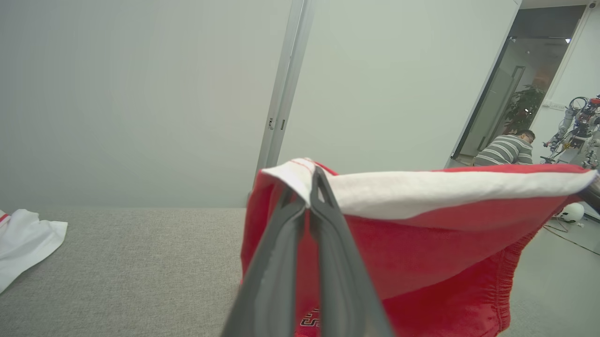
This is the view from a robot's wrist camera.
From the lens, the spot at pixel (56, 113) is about 19 inches away.
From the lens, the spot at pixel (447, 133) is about 42 inches away.
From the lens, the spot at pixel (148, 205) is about 25 inches away.
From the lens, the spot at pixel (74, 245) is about 10 inches away.
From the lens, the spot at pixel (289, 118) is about 28 inches away.
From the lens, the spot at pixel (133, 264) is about 10 inches away.
